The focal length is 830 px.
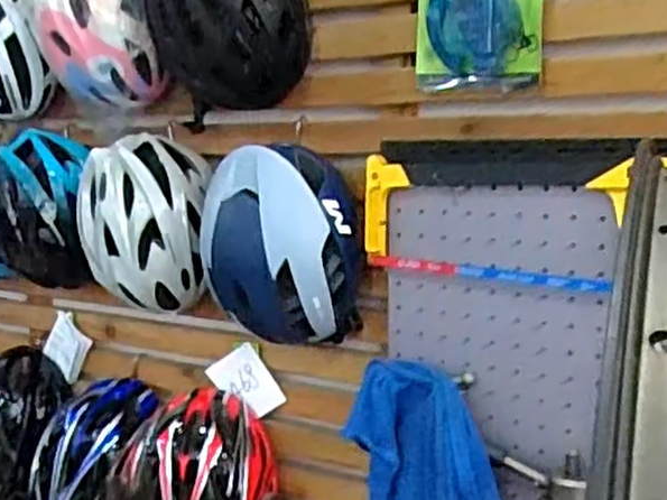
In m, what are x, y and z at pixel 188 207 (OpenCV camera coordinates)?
(-0.199, -0.058, 1.133)

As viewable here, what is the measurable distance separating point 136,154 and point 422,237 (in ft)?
1.38

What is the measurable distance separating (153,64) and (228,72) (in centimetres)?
18.2

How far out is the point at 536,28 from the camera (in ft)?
3.03

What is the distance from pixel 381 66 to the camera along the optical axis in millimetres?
1066

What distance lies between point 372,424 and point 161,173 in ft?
1.47

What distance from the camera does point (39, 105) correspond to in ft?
4.45

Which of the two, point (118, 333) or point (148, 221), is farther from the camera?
point (118, 333)

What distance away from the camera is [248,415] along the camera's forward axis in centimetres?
119.4

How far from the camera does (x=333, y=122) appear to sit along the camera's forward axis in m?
1.10

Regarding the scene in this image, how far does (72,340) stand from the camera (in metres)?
1.45

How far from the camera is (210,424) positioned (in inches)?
45.01

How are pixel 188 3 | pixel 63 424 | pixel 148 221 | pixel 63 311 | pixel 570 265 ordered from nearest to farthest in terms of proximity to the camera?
1. pixel 570 265
2. pixel 188 3
3. pixel 148 221
4. pixel 63 424
5. pixel 63 311

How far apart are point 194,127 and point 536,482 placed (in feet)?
2.19

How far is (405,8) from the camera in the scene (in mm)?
1049

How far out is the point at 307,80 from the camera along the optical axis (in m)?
1.11

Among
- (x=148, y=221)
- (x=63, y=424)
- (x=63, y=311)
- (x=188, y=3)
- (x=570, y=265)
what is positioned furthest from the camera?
(x=63, y=311)

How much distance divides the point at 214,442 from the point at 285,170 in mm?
391

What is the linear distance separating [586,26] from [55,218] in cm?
81.4

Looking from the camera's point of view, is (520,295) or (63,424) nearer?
(520,295)

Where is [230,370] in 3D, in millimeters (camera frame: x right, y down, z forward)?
(-152, 177, 1216)

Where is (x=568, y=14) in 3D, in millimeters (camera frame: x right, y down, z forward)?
(257, -258, 913)

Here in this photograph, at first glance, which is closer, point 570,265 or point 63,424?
point 570,265
